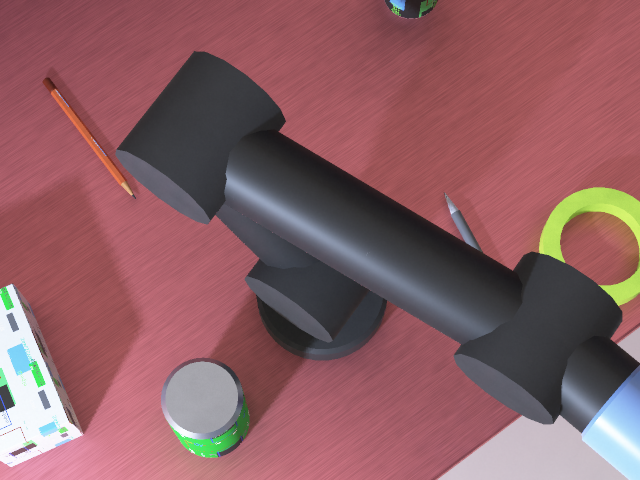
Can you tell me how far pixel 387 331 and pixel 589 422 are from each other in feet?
0.945

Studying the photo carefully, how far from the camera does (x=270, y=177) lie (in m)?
1.073

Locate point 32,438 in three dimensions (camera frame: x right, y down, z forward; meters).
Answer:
(-0.237, 0.163, 1.213)

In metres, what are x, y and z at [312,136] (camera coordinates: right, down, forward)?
(-0.007, -0.096, 1.365)

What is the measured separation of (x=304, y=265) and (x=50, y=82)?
0.359m

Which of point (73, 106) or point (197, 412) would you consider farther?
point (73, 106)

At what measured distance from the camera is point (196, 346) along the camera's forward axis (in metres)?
1.311

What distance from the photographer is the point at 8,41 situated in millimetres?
1390

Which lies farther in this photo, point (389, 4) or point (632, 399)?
point (389, 4)

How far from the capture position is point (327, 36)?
1.392 metres

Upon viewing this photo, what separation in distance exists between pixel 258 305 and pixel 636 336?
3.002 feet

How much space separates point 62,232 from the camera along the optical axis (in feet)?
4.393

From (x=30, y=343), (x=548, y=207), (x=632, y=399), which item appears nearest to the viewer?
(x=632, y=399)

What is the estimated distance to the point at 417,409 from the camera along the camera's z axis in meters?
1.296

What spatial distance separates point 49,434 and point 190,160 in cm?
30.6

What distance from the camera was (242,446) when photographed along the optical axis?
1.287m

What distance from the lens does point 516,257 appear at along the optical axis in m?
1.334
